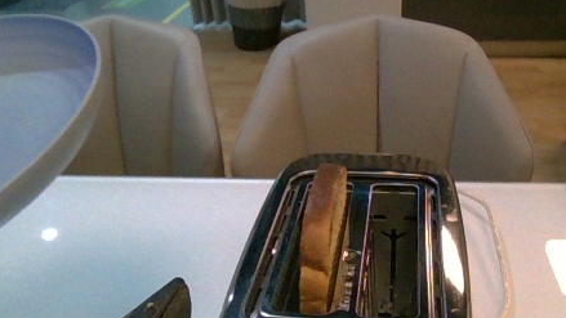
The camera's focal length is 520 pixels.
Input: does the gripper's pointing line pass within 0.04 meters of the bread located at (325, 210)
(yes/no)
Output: No.
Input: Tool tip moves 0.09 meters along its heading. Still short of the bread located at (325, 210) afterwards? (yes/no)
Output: Yes.
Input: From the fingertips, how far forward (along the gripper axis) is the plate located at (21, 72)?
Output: 0.237 meters.
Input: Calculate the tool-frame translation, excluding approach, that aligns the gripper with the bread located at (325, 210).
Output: Left by 0.029 meters, down by 0.103 meters.
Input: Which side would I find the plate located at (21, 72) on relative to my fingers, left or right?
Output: Left.
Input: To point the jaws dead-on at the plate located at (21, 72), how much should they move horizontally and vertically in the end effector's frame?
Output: Left by 0.221 meters, down by 0.029 meters.
